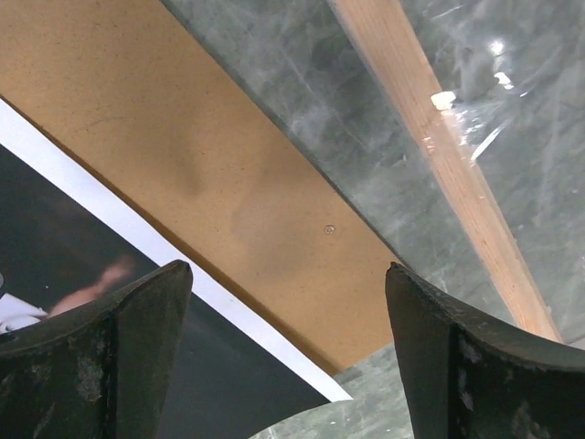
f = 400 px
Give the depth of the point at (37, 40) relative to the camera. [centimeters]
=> 13.7 cm
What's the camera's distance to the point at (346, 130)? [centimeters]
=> 16.3 cm
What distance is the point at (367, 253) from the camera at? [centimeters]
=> 19.6 cm
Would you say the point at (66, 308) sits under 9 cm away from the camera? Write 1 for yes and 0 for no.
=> 0
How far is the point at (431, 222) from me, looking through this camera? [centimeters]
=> 19.0 cm
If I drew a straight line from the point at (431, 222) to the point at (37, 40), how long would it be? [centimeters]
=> 17.6 cm
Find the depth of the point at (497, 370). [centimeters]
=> 6.3 cm
